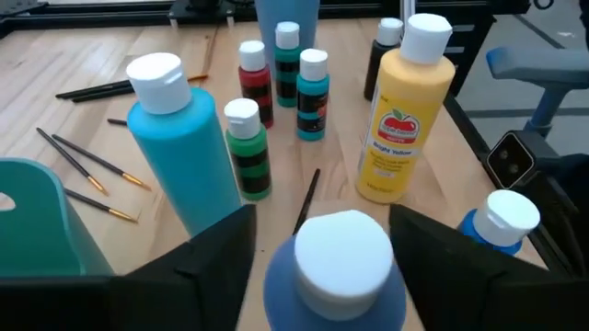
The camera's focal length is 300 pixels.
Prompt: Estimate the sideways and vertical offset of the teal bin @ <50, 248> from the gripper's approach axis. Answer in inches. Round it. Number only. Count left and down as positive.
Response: [8, 3]

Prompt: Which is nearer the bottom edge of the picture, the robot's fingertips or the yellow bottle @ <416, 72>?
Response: the robot's fingertips

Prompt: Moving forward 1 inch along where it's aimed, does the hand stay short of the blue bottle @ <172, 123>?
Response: yes

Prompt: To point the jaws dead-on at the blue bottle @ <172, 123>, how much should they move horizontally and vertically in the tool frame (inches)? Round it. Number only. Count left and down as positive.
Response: [3, -1]

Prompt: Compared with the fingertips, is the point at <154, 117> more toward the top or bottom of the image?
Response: top

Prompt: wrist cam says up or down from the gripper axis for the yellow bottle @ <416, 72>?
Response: up

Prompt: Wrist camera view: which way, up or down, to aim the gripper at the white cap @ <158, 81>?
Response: up

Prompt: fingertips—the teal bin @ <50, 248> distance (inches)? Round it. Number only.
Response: 9

